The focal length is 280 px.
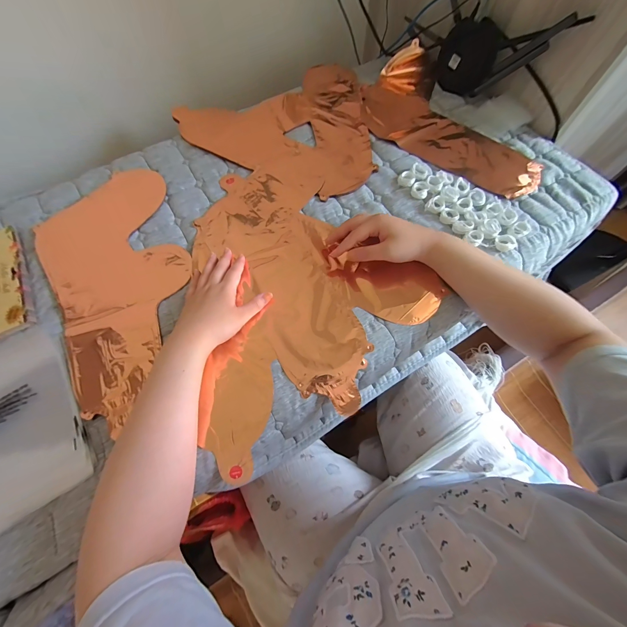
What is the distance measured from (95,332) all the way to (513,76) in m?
0.843

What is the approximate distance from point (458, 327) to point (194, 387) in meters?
0.551

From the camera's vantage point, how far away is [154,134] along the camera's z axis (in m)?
0.694

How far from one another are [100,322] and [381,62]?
2.587 ft

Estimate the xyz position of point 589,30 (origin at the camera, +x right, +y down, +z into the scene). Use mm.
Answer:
(427, -437, 435)

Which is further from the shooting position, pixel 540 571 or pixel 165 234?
pixel 165 234

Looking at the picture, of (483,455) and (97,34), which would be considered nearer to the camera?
(483,455)

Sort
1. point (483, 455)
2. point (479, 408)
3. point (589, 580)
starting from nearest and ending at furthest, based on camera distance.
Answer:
1. point (589, 580)
2. point (483, 455)
3. point (479, 408)

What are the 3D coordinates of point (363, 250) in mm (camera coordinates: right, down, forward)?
(73, -92, 409)

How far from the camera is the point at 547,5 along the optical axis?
46.0 centimetres

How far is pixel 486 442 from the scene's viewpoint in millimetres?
518

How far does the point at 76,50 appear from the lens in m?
0.566

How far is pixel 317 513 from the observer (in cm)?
47.8

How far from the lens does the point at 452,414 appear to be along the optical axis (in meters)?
0.539

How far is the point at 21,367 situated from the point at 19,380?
1.7cm

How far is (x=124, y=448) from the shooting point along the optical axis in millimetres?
292

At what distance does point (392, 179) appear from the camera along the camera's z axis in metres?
0.509

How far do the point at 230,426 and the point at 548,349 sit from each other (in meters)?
0.428

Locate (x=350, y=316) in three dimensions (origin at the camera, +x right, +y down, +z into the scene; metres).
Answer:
(0.053, 0.005, 0.410)

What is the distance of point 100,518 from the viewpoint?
27.0cm

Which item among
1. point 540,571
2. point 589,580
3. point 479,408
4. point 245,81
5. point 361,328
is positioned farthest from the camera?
point 245,81

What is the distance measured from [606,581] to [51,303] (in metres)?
0.659

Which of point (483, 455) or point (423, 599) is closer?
point (423, 599)
